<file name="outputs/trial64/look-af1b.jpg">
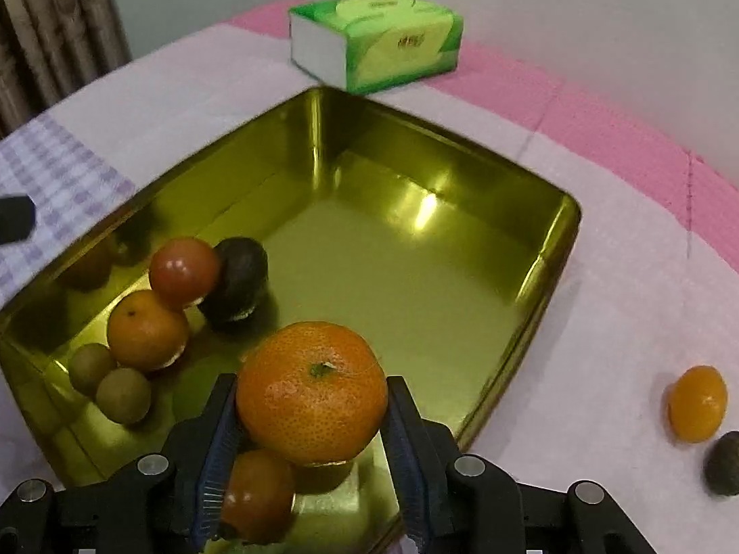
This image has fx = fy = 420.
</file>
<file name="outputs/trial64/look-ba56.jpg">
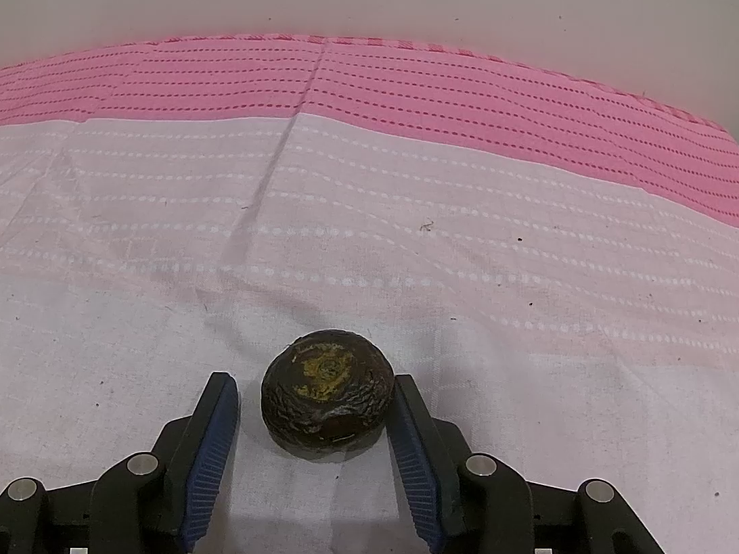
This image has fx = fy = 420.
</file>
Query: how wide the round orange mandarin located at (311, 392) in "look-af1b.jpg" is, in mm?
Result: Roughly 39 mm.
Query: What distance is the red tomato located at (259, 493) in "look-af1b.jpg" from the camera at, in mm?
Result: Roughly 125 mm.
